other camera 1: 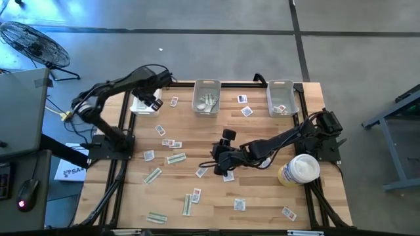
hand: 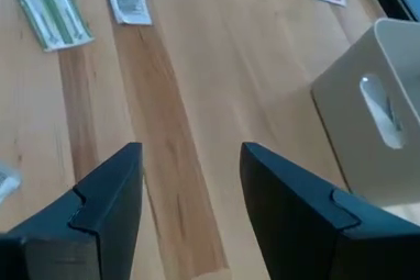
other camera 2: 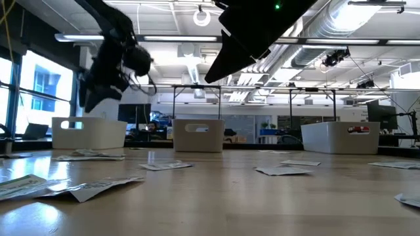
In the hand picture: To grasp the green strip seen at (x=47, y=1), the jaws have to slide left.
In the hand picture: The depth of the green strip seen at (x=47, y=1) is 273 mm.
